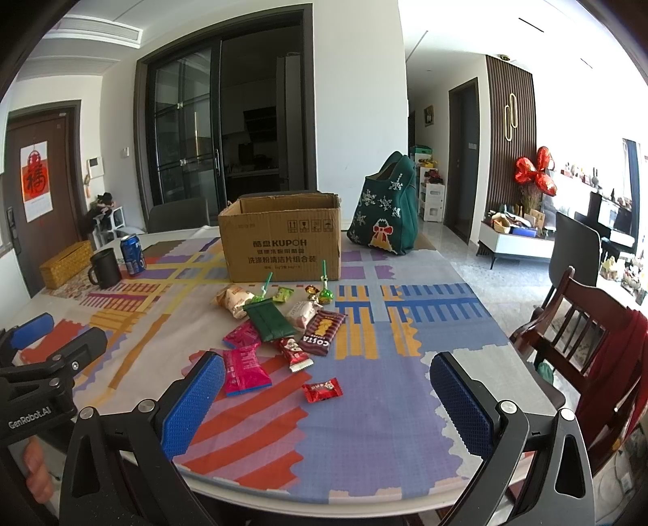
Looking at the cardboard box near (283, 243) and the tabletop near (364, 436), the one further back is the cardboard box.
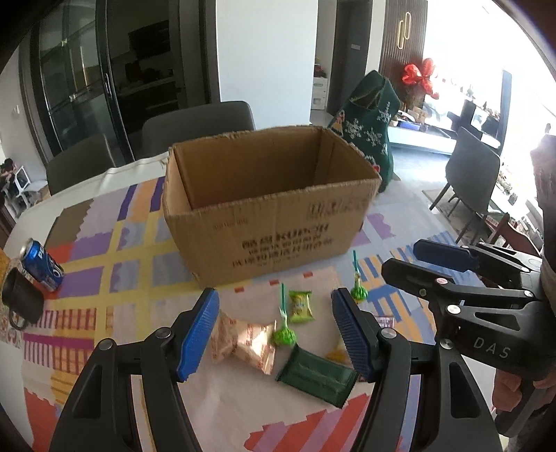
Looking at the open cardboard box near (264, 223) and the small green packet near (301, 306), the one further back is the small green packet.
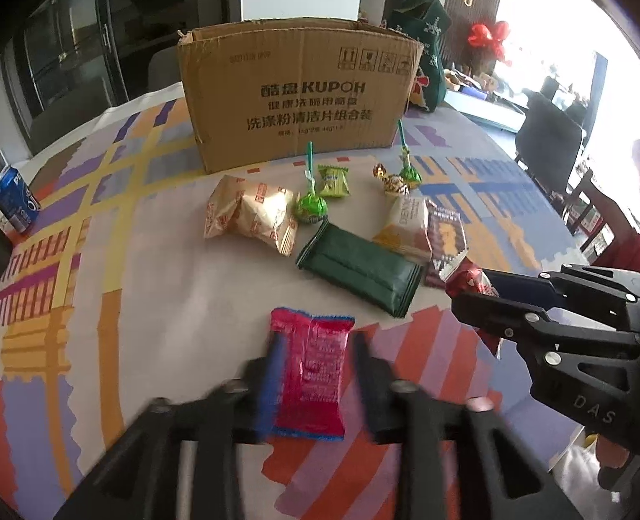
Looking at the spot at (249, 255) and the pink snack packet near (310, 374), the one further back is the spot at (249, 255).
